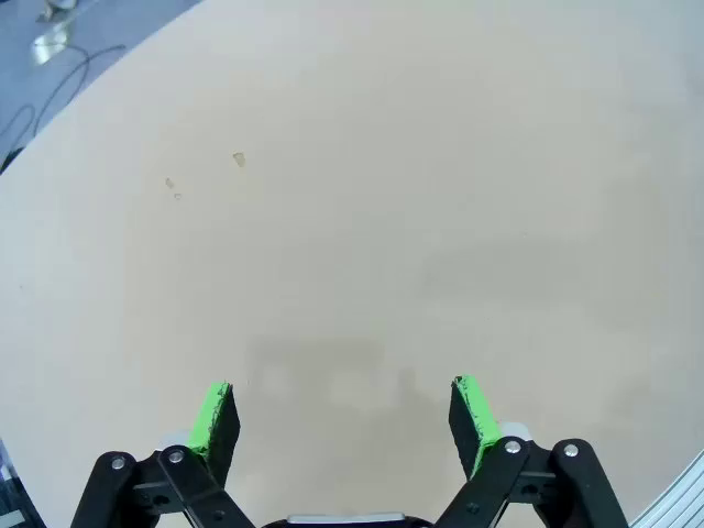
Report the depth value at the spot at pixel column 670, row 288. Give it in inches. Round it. It's 9 in away.
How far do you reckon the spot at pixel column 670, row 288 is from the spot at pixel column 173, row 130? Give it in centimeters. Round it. It's about 42 cm.
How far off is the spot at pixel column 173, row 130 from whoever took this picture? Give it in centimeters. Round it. I'd say 30 cm.
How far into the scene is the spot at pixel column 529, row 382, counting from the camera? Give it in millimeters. 238 mm from the camera.
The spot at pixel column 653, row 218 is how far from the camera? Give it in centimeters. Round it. Close to 24 cm.
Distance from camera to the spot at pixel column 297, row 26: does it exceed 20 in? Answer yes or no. no
